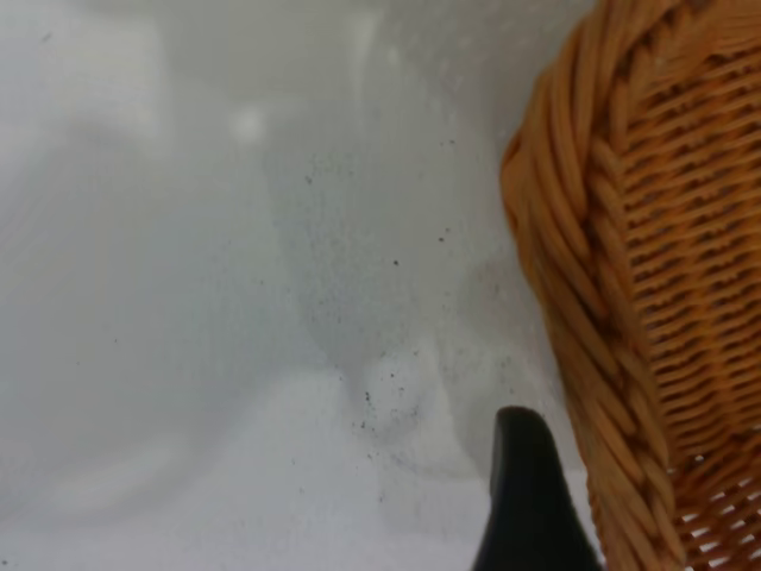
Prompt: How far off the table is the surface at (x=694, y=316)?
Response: About 0.018 meters.

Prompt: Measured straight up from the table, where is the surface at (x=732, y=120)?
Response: About 0.021 meters.

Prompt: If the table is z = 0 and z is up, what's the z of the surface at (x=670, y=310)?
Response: About 0.017 meters.

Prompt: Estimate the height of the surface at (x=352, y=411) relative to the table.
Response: About 0.000 meters.

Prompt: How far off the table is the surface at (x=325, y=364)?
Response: About 0.000 meters.

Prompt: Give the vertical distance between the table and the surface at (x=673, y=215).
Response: About 0.018 meters.

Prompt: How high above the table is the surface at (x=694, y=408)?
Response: About 0.015 meters.

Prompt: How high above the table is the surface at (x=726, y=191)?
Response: About 0.019 meters.

